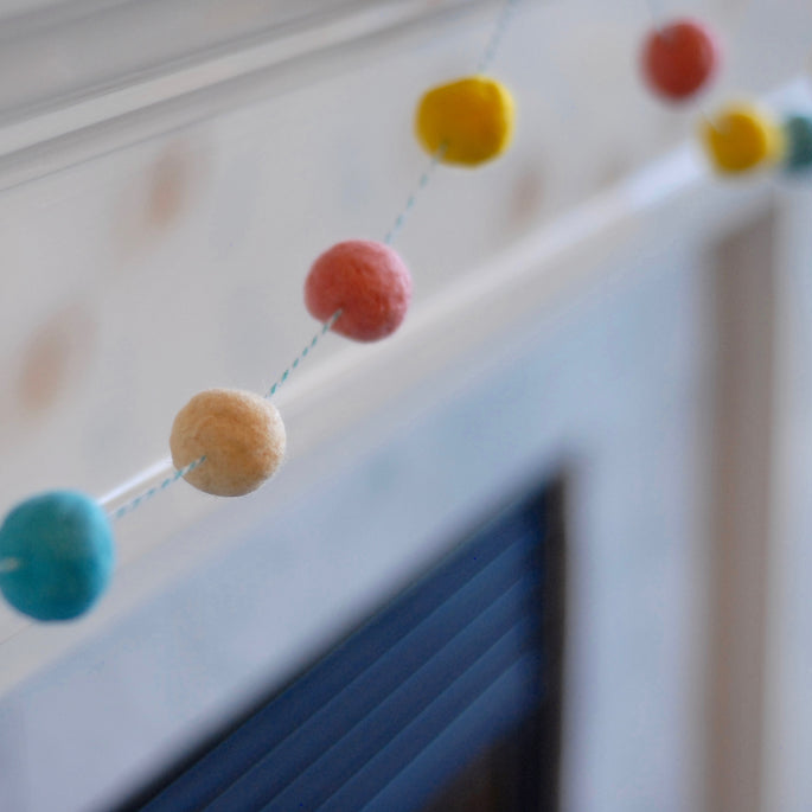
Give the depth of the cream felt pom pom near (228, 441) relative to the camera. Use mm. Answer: Estimated at 312mm.
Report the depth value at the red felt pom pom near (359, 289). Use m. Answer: Close to 0.347m.
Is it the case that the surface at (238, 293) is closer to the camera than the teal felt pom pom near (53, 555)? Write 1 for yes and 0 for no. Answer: 0
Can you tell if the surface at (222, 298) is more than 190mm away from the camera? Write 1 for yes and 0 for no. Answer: 1
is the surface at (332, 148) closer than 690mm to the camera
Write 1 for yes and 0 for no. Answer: 1
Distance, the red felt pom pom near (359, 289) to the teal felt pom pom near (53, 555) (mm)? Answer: Somewhere around 95mm.
